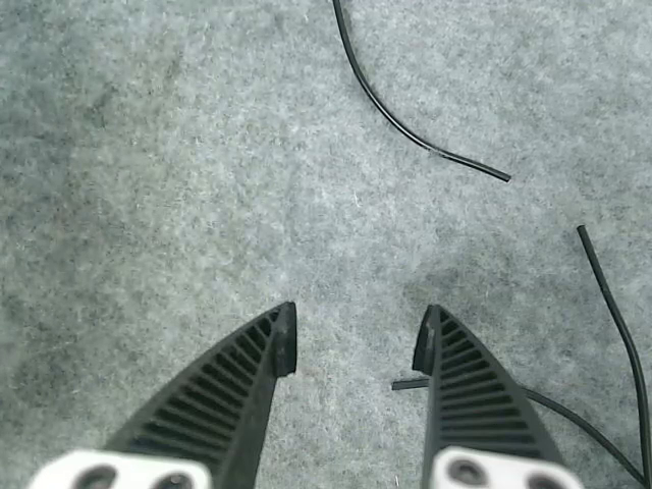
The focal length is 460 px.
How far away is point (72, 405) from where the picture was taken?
0.207 m

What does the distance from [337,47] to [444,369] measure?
0.178 m

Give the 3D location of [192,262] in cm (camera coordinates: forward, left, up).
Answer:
(21.5, 6.8, -0.8)

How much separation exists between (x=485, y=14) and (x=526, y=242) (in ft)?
0.383

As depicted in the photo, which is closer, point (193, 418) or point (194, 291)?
point (193, 418)

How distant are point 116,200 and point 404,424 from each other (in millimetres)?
170

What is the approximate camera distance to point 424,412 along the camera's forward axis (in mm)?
209

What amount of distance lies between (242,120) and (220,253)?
65 mm

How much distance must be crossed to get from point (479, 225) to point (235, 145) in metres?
0.123

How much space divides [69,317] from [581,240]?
0.241 m

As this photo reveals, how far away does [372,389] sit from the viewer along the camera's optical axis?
0.689 feet

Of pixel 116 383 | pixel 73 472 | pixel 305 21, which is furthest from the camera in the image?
pixel 305 21

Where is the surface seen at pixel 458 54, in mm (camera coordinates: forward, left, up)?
(229, -61, 95)

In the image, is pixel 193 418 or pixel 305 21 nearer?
pixel 193 418

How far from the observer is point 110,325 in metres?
0.211

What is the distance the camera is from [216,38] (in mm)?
228

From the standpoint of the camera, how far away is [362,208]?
0.219 m

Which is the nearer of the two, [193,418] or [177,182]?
[193,418]

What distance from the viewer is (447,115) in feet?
0.741

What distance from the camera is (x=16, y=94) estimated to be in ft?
0.731

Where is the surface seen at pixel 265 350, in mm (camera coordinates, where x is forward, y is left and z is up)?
(109, 17, -25)

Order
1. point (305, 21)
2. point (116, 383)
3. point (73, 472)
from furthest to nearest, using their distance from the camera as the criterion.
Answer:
1. point (305, 21)
2. point (116, 383)
3. point (73, 472)

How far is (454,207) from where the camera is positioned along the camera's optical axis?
0.220m
